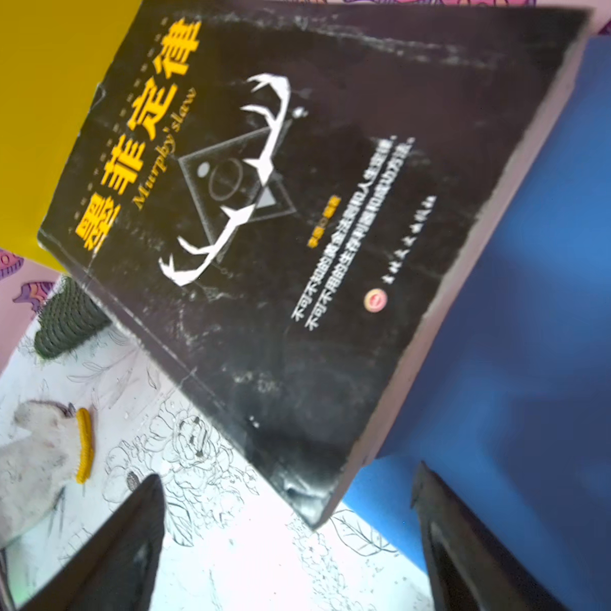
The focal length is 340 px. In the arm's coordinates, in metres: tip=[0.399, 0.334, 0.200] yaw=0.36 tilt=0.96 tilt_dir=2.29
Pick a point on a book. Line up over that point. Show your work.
Book: pixel (304, 149)
Going straight down, the gripper lands at: (292, 491)
Error right in the picture ≈ 0.013 m
Error up in the picture ≈ 0.103 m
Picture right, in the arm's axes = (cos(yaw), sin(yaw)) = (cos(0.36), sin(0.36)) = (0.936, 0.352)
Picture up, in the arm's axes = (-sin(yaw), cos(yaw)) = (-0.352, 0.936)
Move = error right × picture right + error up × picture up = 0.013 × (0.936, 0.352) + 0.103 × (-0.352, 0.936) = (-0.024, 0.101) m
Goal = tip + move = (0.399, 0.334) + (-0.024, 0.101) = (0.375, 0.435) m
Length of the move = √((-0.024)² + 0.101²) = 0.104 m
Lined up to begin with (within 0.02 m)? 0.104 ≥ 0.02, so no
